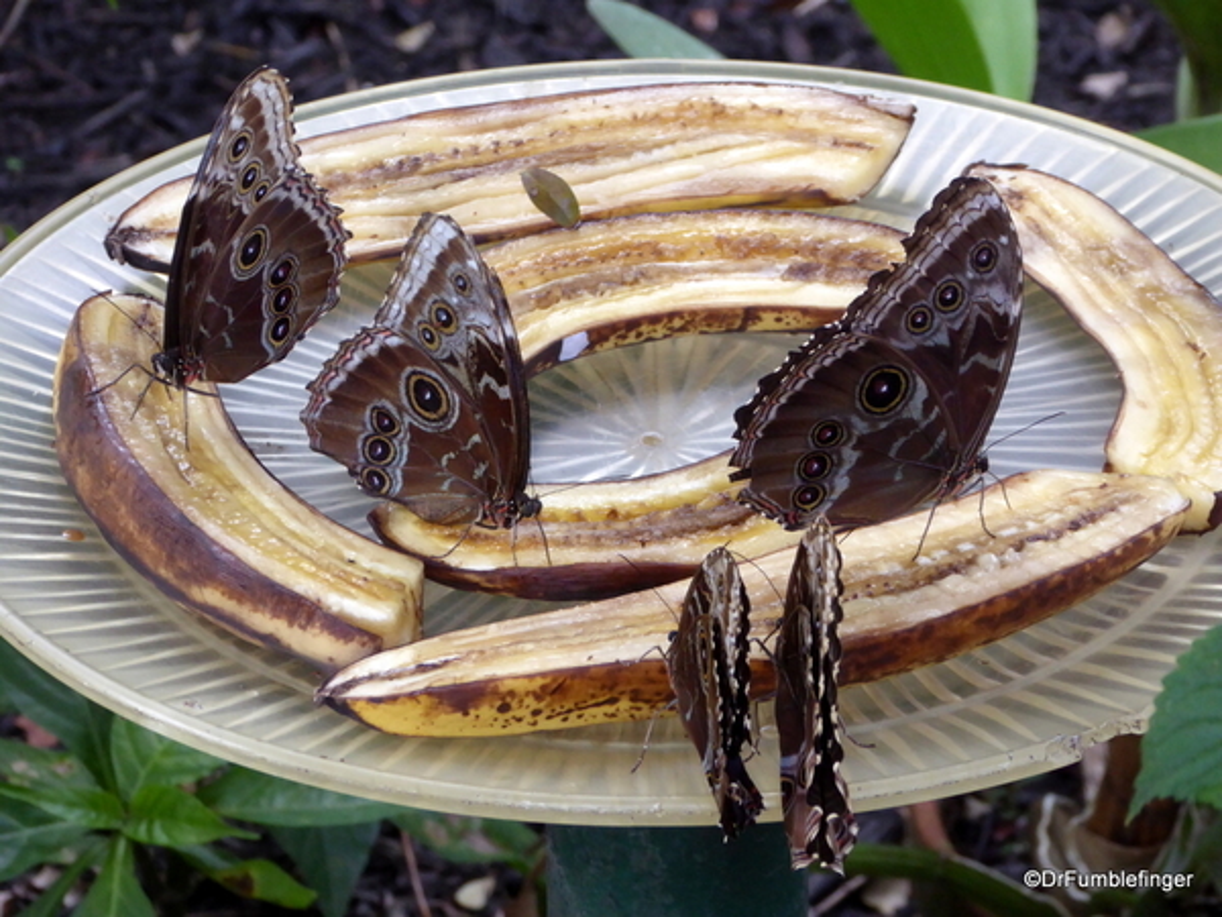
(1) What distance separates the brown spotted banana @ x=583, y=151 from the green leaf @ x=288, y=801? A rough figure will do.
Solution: Somewhere around 18 cm.
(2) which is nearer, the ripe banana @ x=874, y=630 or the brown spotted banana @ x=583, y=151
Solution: Closer: the ripe banana
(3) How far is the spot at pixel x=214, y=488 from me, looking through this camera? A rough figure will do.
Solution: I'd estimate 43 cm.
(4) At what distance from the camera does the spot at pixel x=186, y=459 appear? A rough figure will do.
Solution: Its depth is about 43 cm.
